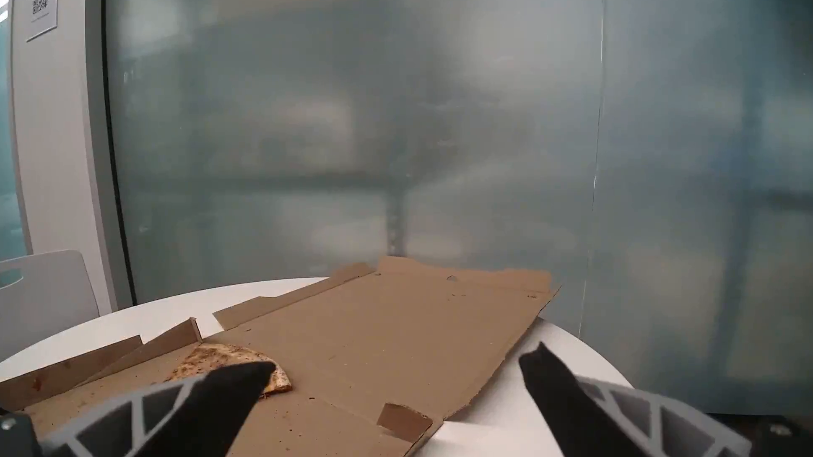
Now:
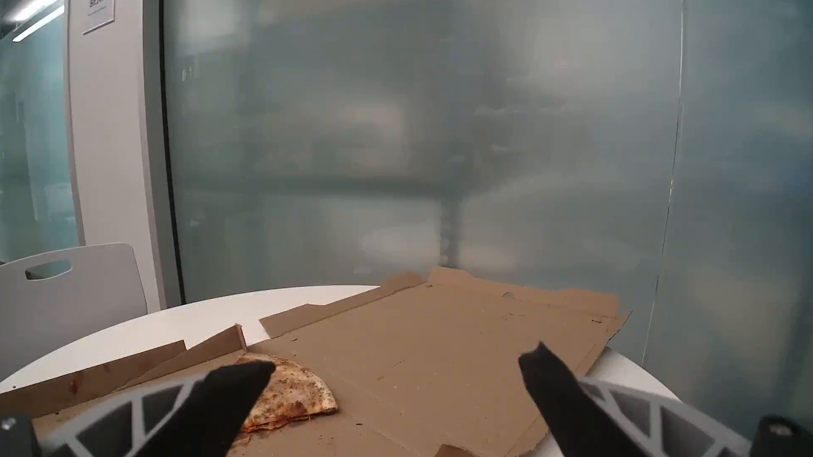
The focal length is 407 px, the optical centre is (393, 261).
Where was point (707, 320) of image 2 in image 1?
[638, 292]
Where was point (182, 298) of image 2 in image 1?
[133, 300]
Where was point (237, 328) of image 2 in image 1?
[192, 322]
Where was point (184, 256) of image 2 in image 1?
[134, 260]
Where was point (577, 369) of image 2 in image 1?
[513, 338]
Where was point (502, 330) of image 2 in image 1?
[445, 309]
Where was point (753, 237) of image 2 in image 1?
[676, 213]
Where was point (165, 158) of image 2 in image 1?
[111, 162]
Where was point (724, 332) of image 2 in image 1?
[654, 303]
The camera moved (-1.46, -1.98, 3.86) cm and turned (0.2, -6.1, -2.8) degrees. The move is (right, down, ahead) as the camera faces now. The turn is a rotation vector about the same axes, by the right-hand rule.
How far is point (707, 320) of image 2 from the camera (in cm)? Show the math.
Match in image 1: (638, 292)
Lens distortion: too large to triangulate
Estimated depth ≈ 72.1 cm
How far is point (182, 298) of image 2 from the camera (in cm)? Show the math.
Match in image 1: (133, 300)
Lens distortion: too large to triangulate
Estimated depth ≈ 136.6 cm
